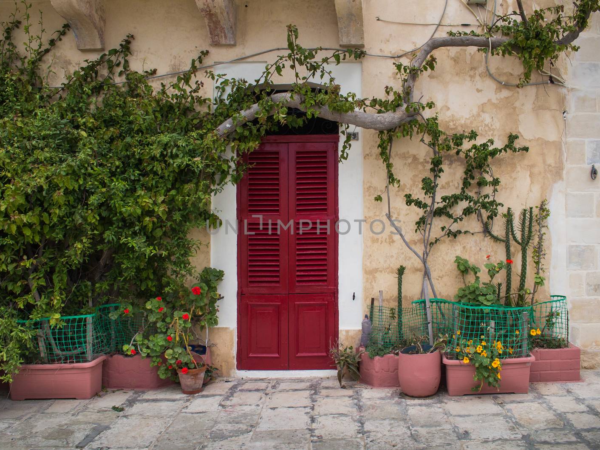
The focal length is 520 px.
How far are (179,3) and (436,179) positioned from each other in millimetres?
3537

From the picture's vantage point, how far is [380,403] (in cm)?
499

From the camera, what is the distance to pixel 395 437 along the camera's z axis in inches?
167

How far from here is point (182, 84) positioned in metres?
5.83

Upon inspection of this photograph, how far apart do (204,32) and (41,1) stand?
1.95m

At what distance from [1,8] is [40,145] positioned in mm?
2377

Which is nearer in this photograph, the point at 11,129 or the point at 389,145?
the point at 11,129

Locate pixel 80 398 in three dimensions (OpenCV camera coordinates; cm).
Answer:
(-220, 174, 518)

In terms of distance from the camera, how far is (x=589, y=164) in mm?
5730

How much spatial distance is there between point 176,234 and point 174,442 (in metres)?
2.10

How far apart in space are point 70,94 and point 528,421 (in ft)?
18.3

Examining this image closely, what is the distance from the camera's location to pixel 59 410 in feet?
16.1

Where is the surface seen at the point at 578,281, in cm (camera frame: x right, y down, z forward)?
(311, 62, 573)

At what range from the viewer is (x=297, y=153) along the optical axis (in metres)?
5.87

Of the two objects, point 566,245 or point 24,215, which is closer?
point 24,215

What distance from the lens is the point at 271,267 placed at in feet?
19.3

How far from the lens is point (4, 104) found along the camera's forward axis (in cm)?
570

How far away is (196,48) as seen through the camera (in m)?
5.89

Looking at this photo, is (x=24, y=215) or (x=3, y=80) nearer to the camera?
(x=24, y=215)

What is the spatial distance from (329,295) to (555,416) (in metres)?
2.48

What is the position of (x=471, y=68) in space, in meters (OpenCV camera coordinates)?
(1.92, -1.75, 5.75)
